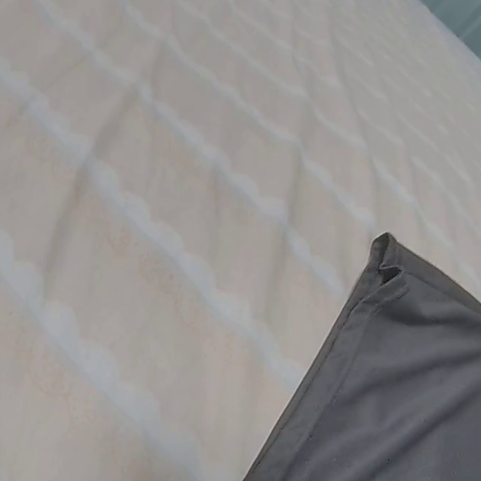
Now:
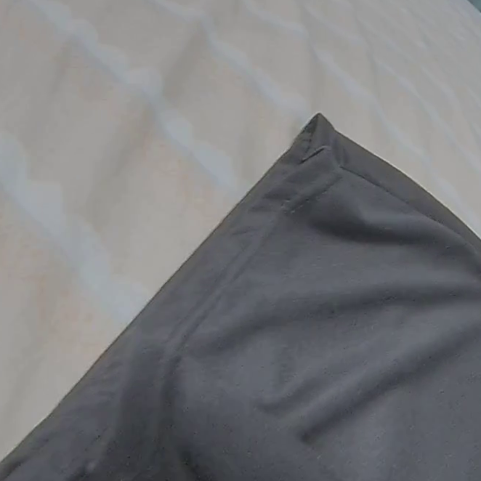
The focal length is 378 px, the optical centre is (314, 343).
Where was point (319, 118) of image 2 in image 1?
[388, 236]
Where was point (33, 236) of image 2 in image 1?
[233, 334]
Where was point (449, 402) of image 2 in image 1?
[472, 431]
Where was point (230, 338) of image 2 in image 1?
[353, 396]
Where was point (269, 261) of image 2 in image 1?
[368, 345]
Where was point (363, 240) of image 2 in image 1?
[419, 325]
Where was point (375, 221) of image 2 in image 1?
[425, 311]
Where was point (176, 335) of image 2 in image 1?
[325, 396]
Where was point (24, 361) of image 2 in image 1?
[243, 415]
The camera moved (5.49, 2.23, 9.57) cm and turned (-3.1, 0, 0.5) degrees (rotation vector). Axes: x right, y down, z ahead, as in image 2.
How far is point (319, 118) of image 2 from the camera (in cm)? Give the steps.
Match in image 1: (388, 236)
Lens distortion: too large to triangulate
Depth ≈ 19.1 cm
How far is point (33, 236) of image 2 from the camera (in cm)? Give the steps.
Match in image 1: (233, 334)
Lens distortion: too large to triangulate
Depth ≈ 11.3 cm
